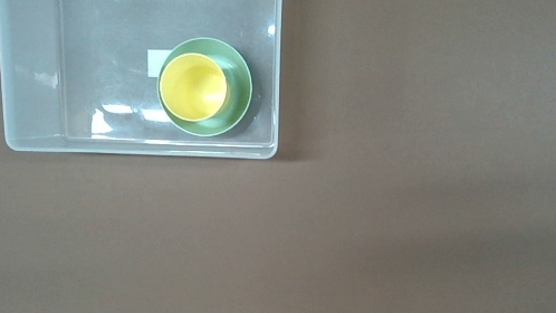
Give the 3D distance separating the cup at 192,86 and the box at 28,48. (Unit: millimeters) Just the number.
221
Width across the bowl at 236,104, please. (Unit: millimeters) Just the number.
110
